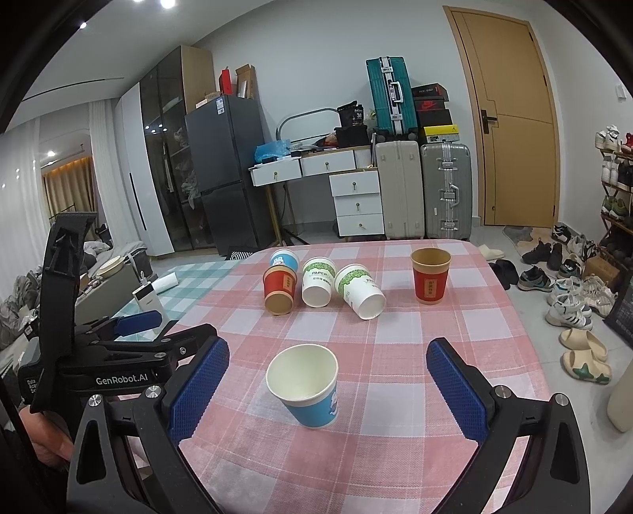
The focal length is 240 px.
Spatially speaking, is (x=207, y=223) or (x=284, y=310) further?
(x=207, y=223)

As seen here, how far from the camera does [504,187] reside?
188.3 centimetres

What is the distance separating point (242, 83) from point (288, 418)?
118.30 inches

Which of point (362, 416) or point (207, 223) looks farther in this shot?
point (207, 223)

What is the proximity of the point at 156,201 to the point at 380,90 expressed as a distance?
308.6cm

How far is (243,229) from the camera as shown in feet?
7.410

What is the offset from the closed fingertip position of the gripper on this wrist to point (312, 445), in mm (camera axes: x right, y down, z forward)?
(-16, 155, 89)

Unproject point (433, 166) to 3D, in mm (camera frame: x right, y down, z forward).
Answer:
(770, -756, 1494)

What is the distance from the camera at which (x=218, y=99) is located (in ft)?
5.364

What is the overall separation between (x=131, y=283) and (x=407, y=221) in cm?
192.8

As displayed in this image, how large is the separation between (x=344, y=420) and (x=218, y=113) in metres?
2.411

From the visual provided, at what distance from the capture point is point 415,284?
0.412 metres

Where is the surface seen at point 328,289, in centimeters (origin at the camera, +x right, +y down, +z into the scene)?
(0.5, 3.1, 44.4)

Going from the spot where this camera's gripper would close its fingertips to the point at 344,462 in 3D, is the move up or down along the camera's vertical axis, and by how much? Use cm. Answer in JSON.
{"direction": "down", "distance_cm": 16.0}

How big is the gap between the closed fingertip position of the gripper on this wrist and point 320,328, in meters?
0.285

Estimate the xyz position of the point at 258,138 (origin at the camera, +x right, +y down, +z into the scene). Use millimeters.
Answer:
(-690, -1382, 2166)

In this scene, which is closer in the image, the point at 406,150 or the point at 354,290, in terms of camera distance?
the point at 354,290

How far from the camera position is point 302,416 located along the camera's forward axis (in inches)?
8.69

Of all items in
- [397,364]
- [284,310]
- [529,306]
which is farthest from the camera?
[529,306]

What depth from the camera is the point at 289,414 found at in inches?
10.27

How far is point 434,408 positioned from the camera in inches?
9.02

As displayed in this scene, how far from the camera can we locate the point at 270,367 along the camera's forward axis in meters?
0.231

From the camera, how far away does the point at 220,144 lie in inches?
73.38

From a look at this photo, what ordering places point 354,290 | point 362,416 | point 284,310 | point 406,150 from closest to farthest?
point 362,416, point 354,290, point 284,310, point 406,150

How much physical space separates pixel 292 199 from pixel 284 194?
11.2 cm

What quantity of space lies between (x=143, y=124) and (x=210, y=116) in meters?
1.585

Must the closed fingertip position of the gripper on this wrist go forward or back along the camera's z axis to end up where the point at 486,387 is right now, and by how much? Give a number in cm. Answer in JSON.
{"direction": "back", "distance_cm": 6.2}
